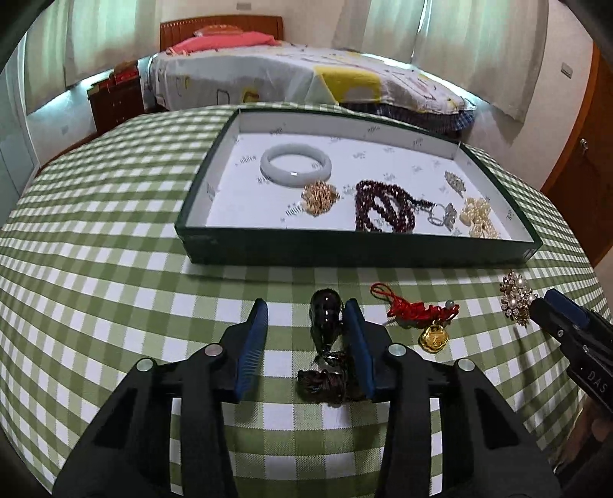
> How far off is point x=423, y=420 from whoever took this picture, in millimetres?
around 45 mm
> depth from camera for point x=313, y=105
I need it in millimetres.
around 400 mm
> Depth reading at point x=283, y=420, in millimetres?
around 91 mm
> Determine whether point x=122, y=269 is located at a distance greater than 200 mm from the camera.
no
> In this picture, how far from the camera is point x=208, y=96, in millimetres?
around 701 mm
> please estimate depth for point x=492, y=143
I need it in millimetres.
around 1136 mm
> What's the distance to point x=259, y=399 from the camera position, in millimetres?
around 97 mm
